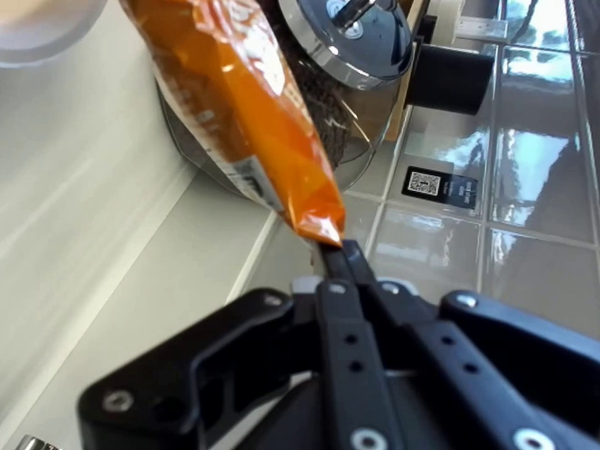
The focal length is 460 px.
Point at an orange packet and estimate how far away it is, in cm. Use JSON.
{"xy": [249, 125], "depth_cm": 13.5}
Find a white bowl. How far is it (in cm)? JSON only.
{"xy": [5, 60], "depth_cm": 18.8}
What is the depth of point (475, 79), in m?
0.494
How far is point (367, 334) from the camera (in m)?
0.100
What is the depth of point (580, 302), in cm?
43.2
